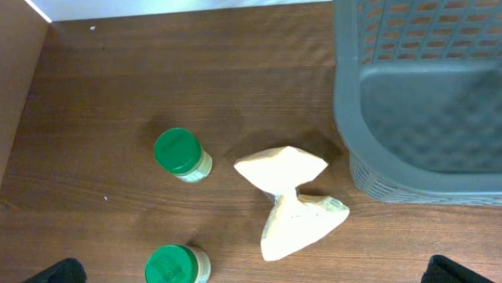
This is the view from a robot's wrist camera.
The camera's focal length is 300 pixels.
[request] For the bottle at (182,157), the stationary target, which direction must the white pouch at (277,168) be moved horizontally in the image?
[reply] Left
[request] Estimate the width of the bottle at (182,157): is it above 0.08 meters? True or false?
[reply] False
